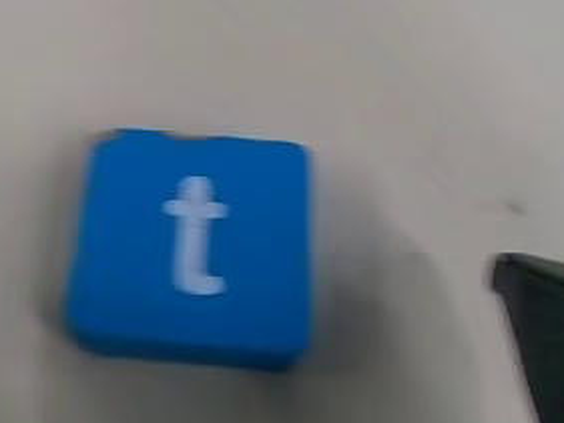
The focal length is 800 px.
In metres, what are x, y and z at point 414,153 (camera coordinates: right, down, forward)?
(0.022, -0.010, 0.137)

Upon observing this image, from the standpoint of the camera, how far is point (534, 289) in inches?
3.78

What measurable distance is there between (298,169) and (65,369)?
45 millimetres

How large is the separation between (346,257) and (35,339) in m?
0.050

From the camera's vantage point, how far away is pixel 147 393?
114mm

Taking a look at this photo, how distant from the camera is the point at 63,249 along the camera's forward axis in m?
0.121

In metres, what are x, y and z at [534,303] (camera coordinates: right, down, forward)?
(0.029, 0.011, 0.096)

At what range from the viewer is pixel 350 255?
0.128m

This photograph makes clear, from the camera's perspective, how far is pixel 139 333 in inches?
4.15

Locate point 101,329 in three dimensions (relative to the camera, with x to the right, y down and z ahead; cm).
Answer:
(-2.5, 1.6, 10.5)

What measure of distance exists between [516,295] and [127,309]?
0.050m

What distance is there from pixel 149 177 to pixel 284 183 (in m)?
0.020

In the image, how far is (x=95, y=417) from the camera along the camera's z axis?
111mm

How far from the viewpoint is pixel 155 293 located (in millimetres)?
108

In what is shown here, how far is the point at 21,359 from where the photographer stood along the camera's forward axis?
11.3 centimetres

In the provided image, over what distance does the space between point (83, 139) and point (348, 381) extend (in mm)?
58

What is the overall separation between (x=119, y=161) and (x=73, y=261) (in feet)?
0.056

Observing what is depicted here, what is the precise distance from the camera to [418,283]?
4.96 inches
